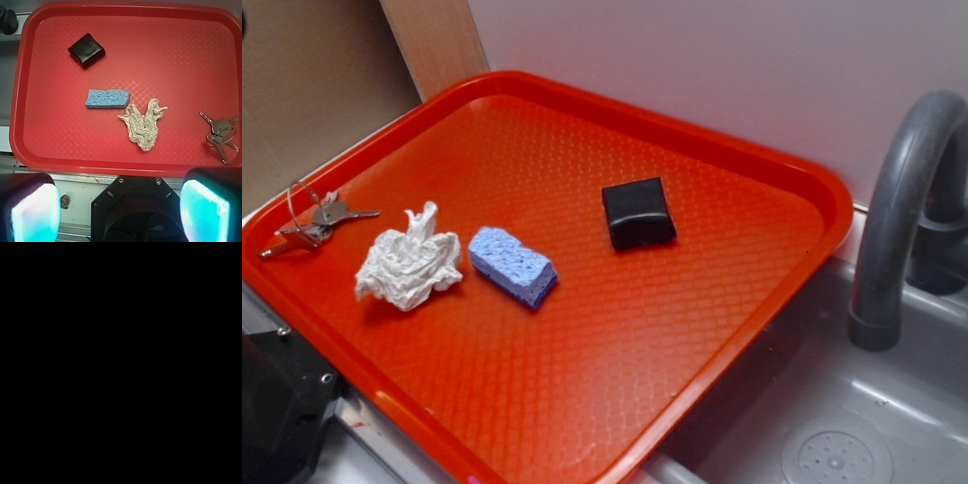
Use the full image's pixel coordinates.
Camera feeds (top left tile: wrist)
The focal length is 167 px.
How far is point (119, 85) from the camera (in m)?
0.291
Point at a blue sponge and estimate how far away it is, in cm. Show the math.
Position in the image: (107, 98)
Edges: (87, 98), (129, 99)
Span in the image = √((129 - 87)² + (99 - 98)²) = 42 px
Physical span ≈ 6.9 cm
Depth = focal length × physical span / span in the image = 167 × 6.9 / 42 = 27.4 cm
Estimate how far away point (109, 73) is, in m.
0.294
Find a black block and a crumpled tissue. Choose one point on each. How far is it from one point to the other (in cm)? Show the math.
Black block: at (85, 49), depth ≈ 28.4 cm
Crumpled tissue: at (144, 126), depth ≈ 25.9 cm
Difference across the image ≈ 16.4 cm
Depth difference = 28.4 - 25.9 = 2.5 cm
Straight-line distance = √(difference across the image² + depth difference²) = √(16.4² + 2.5²) = 16.6 cm
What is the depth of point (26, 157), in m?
0.273
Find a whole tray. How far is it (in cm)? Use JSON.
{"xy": [37, 156], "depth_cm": 28.3}
